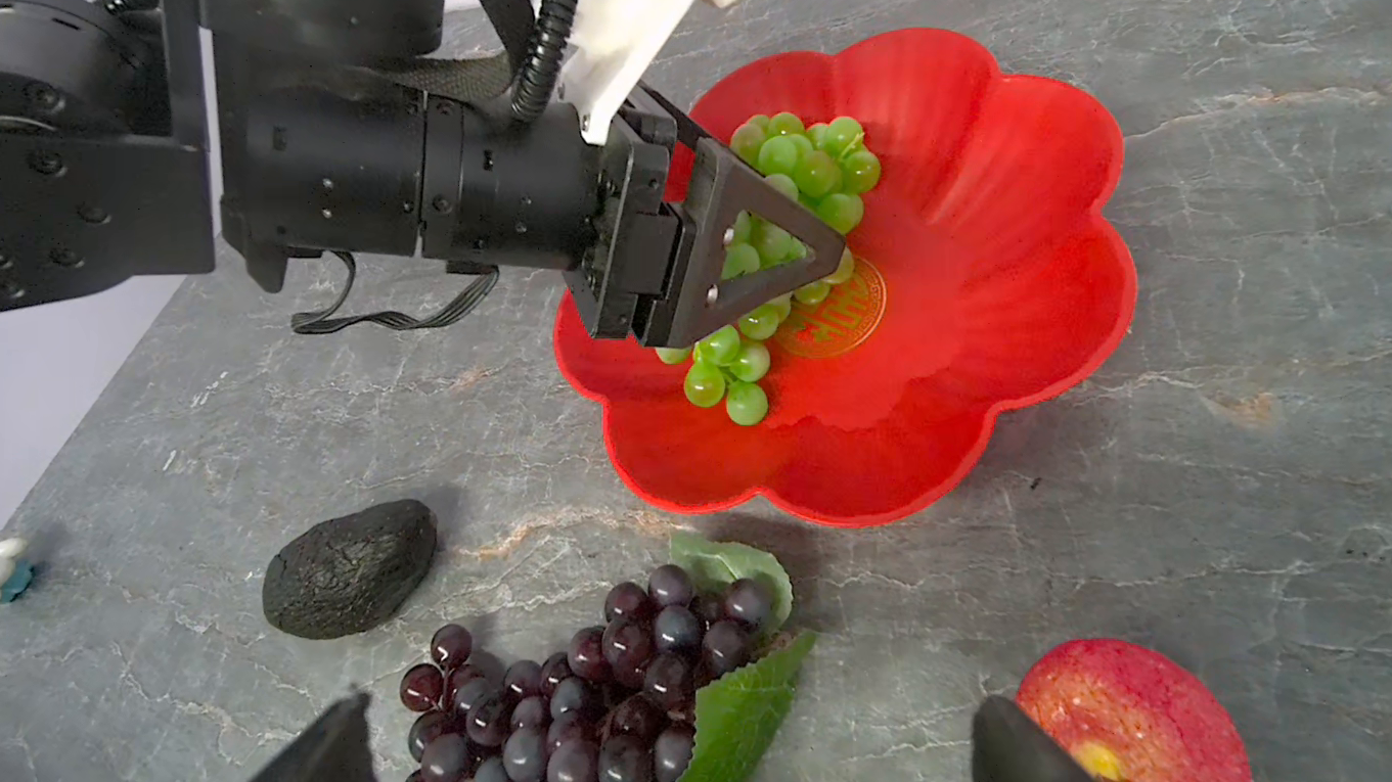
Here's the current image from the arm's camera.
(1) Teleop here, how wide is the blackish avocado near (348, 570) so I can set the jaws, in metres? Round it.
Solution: 0.05
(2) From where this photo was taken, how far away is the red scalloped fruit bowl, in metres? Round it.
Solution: 0.30
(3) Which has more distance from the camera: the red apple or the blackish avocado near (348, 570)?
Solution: blackish avocado
